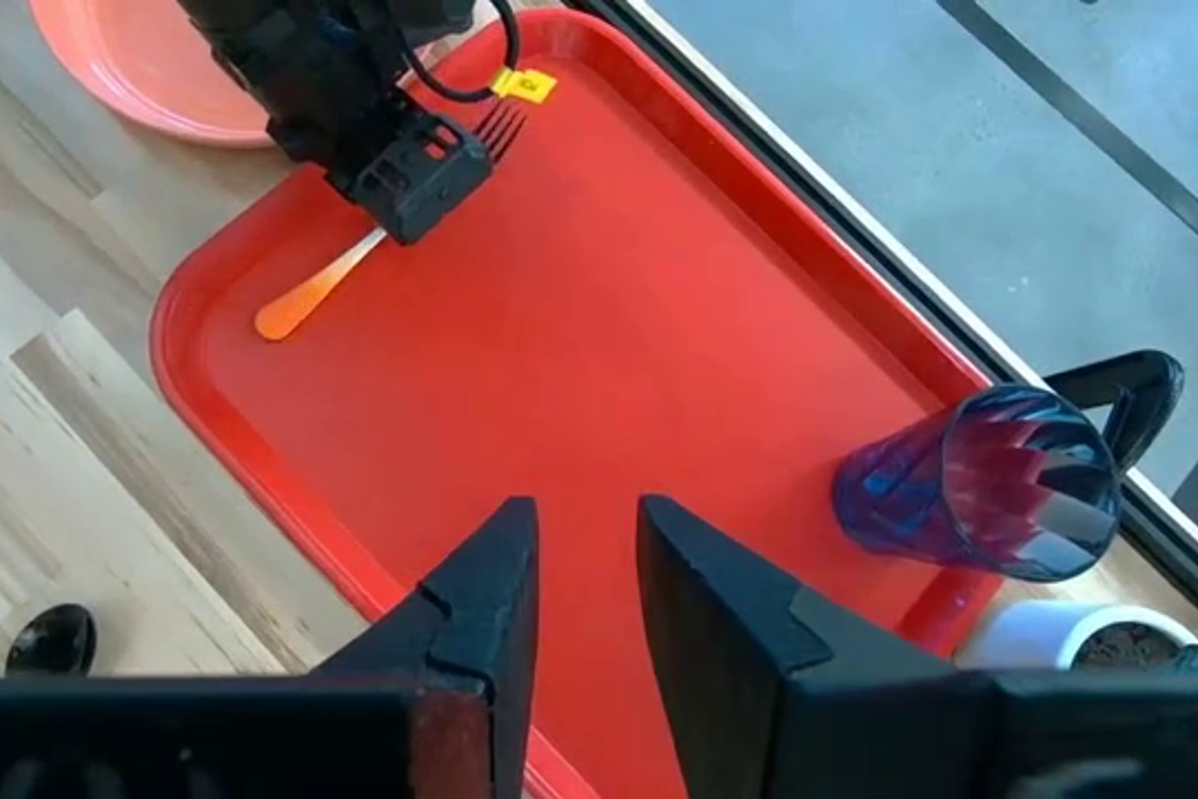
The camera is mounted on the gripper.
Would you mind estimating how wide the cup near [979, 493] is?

8.0 cm.

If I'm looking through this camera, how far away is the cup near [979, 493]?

38.4 cm.

